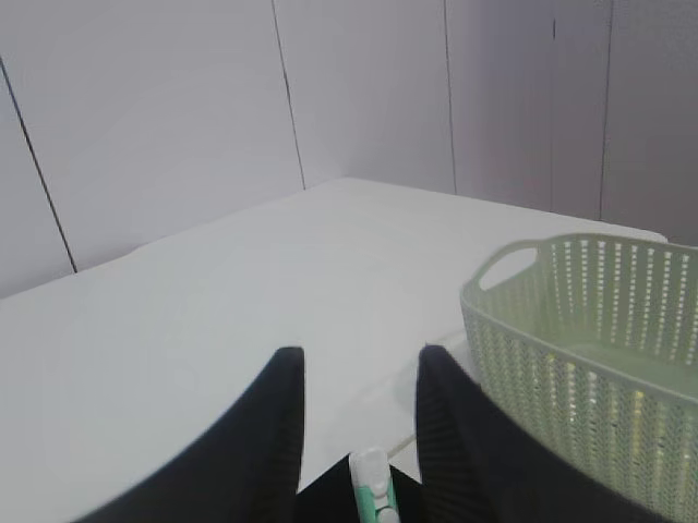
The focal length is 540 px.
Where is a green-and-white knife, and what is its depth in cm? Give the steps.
Pixel: (370, 484)
Edge pixels: (354, 491), (392, 484)
Size in the image = √((392 - 354)² + (491 - 484)²) = 39 px
Actual size ≈ 1.5 cm
Depth = focal length × actual size / size in the image = 540 × 1.5 / 39 = 20.8 cm
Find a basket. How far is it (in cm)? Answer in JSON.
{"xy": [589, 349], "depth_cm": 42.9}
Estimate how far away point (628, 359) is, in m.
0.410
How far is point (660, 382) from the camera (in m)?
0.382
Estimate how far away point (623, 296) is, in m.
0.411
